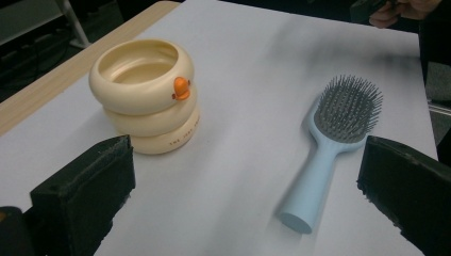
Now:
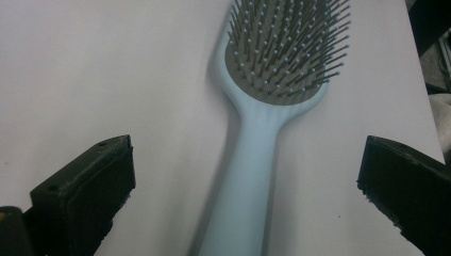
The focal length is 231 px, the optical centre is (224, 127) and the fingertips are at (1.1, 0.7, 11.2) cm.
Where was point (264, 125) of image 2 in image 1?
[328, 150]
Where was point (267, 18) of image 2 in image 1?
[337, 102]
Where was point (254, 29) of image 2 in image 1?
[331, 106]
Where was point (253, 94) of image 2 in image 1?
[326, 134]
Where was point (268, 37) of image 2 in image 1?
[337, 110]
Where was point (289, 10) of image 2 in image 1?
[348, 101]
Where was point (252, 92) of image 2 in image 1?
[325, 133]
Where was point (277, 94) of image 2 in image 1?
[338, 136]
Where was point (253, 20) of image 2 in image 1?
[330, 103]
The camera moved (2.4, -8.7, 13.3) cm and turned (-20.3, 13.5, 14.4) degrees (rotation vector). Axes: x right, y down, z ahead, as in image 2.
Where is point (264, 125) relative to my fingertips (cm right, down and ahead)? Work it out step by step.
Same point in image 1: (328, 150)
Lens distortion: small
Without the rotation = (328, 150) rotated by (20.3, -13.5, -14.4) degrees = (263, 49)
Shift in y = 49 - 125 = -76 px
Pixels from centre = 49 - 127 = -78 px
Depth = (focal length * move down - pixels from centre * move ahead) / shift = (231 * (-8.7) - (-78) * 13.3) / (-76) = (-2009.7 - (-1037.4)) / (-76) = -972.3 / (-76) = 12.8 cm
Right of the camera = (x - centre x) * depth / focal length = (264 - 224) * 12.8 / 231 = 2.2 cm
Down from the camera = (y - centre y) * depth / focal length = (125 - 127) * 12.8 / 231 = -0.1 cm
Offset = (right, down, depth) - fingertips = (2.2, -0.1, 12.8) - (1.1, 0.7, 11.2) = (1.1, -0.8, 1.6) cm
Is that point where the fingertips would close? no
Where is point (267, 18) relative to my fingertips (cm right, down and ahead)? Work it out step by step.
Same point in image 1: (337, 102)
Lens distortion: small, but there's too little parallax to triangulate reliably
Depth ≈ 12.0 cm
Right of the camera = (x - centre x) * depth / focal length = (267 - 224) * 12.0 / 231 = 2.2 cm
Down from the camera = (y - centre y) * depth / focal length = (18 - 127) * 12.0 / 231 = -5.7 cm
Offset = (right, down, depth) - fingertips = (2.2, -5.7, 12.0) - (1.1, 0.7, 11.2) = (1.1, -6.4, 0.8) cm
Is that point where the fingertips would close? no
